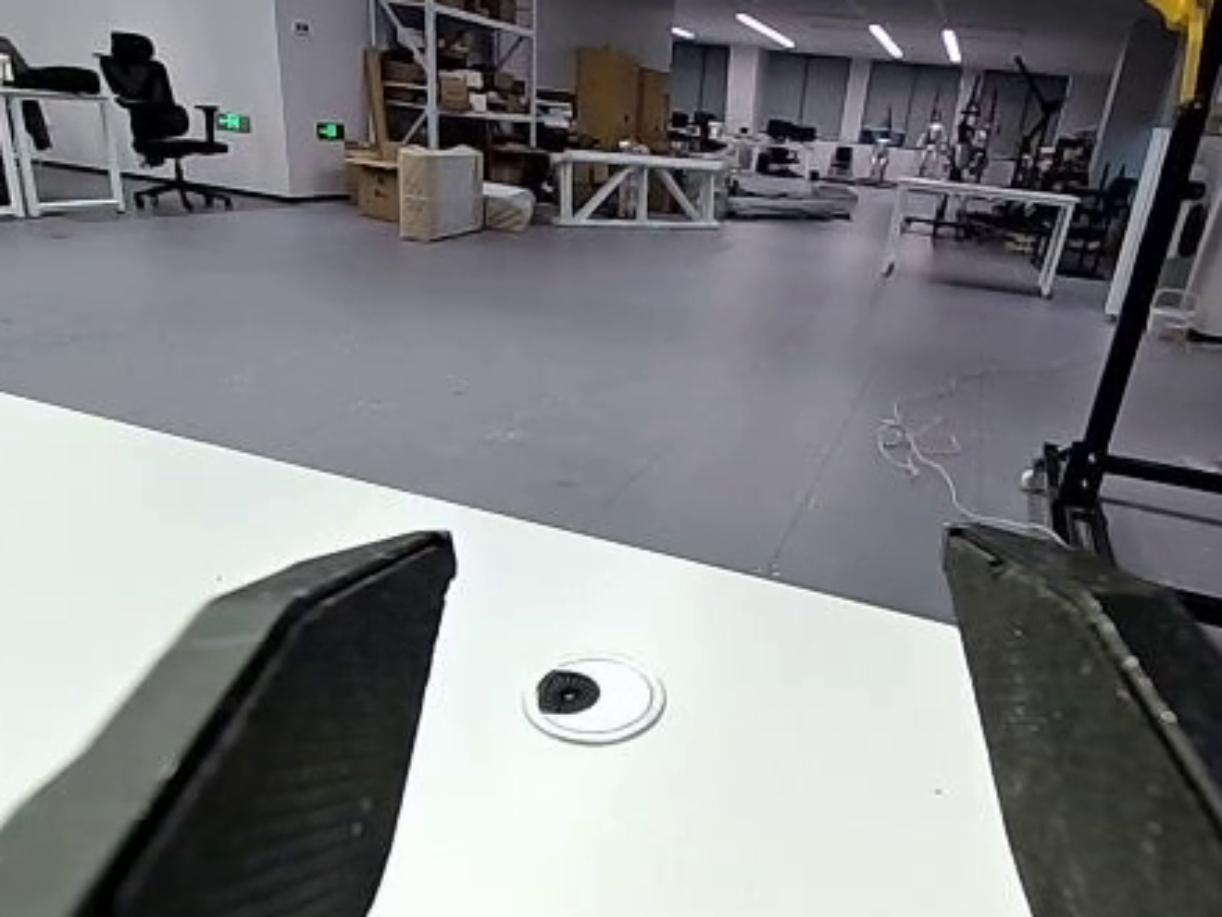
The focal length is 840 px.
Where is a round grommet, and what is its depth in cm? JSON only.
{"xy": [595, 701], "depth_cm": 35.9}
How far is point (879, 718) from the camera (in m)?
0.367
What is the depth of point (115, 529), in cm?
45.4
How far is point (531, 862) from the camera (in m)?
0.282
